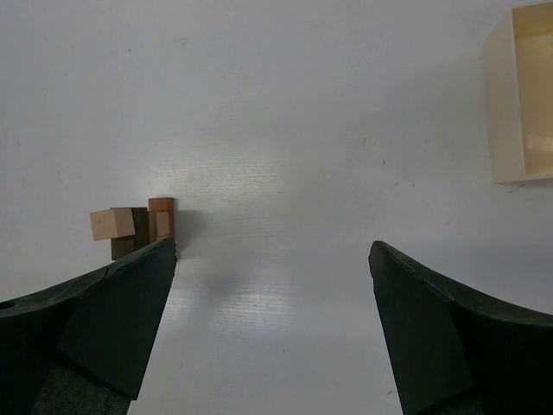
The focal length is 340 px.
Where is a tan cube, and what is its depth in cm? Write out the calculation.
Pixel: (110, 224)
Edges: (110, 209), (114, 237)
Apparent span = sqrt((114 - 110)^2 + (237 - 209)^2) = 28 px
Actual span ≈ 2.8 cm
Distance = focal length * actual span / apparent span = 340 * 2.8 / 28 = 34.0 cm
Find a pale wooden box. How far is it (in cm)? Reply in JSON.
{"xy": [513, 90], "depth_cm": 33.1}
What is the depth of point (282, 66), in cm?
43.3
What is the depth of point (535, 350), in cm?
5.1
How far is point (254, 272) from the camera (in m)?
0.441
